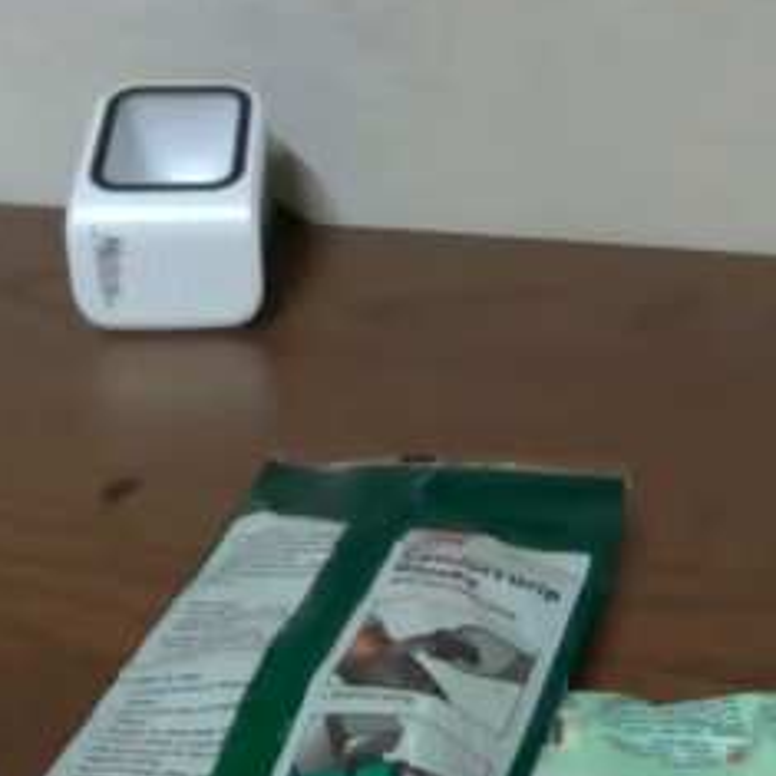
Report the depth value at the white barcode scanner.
Approximately 19.2in
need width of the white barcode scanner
Approximately 3.5in
